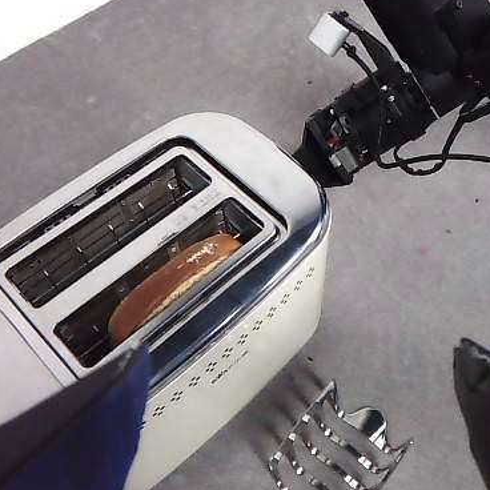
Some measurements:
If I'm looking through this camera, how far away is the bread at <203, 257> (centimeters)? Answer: 38.5 centimeters
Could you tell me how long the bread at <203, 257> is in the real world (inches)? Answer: 3.8 inches
